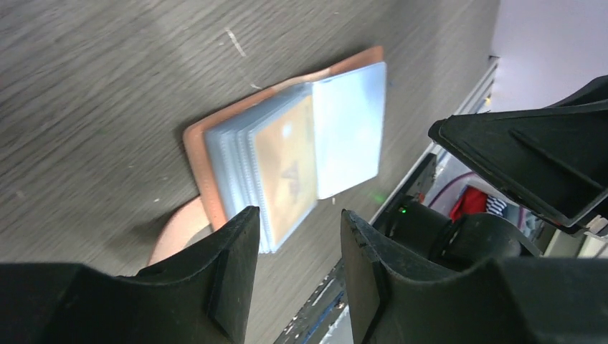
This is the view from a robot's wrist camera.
Of the surface at [353, 66] and the surface at [39, 286], the more remote from the camera is the surface at [353, 66].
The camera depth at the surface at [305, 287] is 31.1 centimeters.
The distance separating the surface at [217, 223] and the surface at [310, 78] is roughly 10.1 centimeters.
